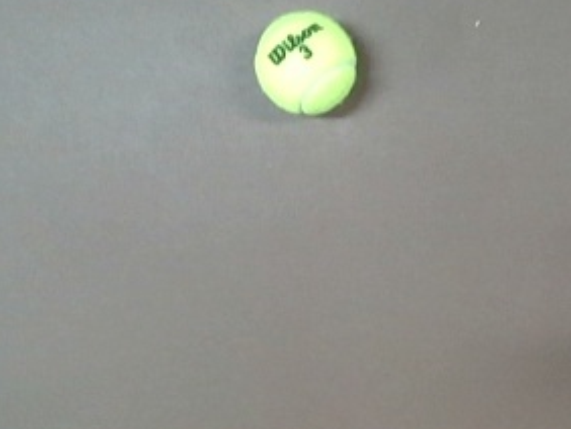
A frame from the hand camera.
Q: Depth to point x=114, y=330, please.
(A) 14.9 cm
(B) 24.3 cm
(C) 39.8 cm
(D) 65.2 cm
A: (D)
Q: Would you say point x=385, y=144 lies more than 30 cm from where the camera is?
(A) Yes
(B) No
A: (A)
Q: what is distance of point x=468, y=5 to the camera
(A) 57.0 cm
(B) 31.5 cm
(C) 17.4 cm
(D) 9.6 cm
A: (A)
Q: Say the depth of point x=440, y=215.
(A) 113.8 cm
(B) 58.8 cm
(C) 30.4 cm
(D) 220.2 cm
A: (B)
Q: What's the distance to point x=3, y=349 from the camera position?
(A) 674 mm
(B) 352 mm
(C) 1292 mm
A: (A)
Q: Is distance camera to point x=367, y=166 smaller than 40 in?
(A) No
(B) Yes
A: (B)
